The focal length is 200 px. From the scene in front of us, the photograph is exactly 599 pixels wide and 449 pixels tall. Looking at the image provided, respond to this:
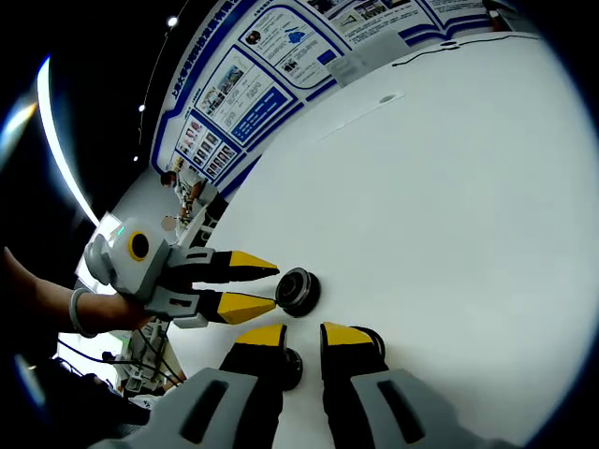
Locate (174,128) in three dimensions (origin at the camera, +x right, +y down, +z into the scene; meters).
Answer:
(-2.194, -1.749, 2.515)

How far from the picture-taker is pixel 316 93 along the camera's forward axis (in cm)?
180.4

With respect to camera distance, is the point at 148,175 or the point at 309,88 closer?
the point at 309,88

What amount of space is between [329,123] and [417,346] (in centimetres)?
53.8

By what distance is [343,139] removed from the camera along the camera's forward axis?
0.35 meters

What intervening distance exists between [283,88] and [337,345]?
2426 millimetres

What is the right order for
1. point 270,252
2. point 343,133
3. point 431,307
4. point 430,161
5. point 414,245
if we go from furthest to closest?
point 343,133 → point 270,252 → point 430,161 → point 414,245 → point 431,307

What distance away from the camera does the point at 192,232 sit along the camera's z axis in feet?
6.26

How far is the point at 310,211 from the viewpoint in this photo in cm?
27.1

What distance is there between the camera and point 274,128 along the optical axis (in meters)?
2.31

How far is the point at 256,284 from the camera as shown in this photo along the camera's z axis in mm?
255

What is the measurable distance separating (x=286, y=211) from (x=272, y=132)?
8.003 ft

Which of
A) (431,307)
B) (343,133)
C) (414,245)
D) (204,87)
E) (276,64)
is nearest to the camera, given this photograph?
(431,307)

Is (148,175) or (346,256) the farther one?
(148,175)

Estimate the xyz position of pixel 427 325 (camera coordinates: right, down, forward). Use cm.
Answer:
(7.5, 5.7, 9.3)

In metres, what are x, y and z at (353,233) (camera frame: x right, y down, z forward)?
(0.048, 0.002, 0.188)

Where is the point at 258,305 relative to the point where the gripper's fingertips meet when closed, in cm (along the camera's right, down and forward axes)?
(-4.0, -0.2, 2.3)

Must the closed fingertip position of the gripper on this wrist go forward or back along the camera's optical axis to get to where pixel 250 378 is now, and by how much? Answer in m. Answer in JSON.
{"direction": "back", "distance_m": 0.075}

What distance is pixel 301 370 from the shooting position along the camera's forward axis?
130 millimetres

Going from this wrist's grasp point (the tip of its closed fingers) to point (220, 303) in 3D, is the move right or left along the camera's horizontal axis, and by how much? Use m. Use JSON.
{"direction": "left", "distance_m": 0.074}

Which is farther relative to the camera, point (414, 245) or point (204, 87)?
point (204, 87)

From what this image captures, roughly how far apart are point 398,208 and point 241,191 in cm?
69.1

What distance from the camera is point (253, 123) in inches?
90.63

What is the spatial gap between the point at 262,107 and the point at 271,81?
377 mm

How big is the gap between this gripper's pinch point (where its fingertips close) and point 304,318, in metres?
0.04

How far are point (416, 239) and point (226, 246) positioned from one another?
1.374 ft

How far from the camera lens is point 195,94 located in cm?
195.9
